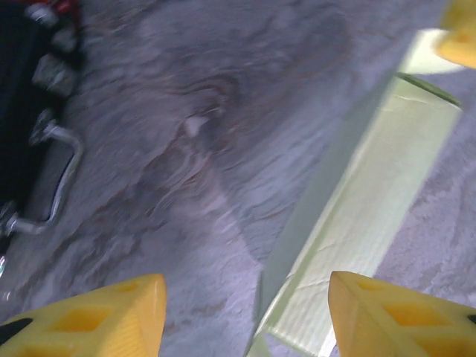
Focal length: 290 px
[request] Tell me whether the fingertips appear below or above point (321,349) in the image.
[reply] Above.
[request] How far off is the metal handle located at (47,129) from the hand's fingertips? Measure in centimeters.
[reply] ~27.6cm.
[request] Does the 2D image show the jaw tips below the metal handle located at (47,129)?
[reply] Yes.
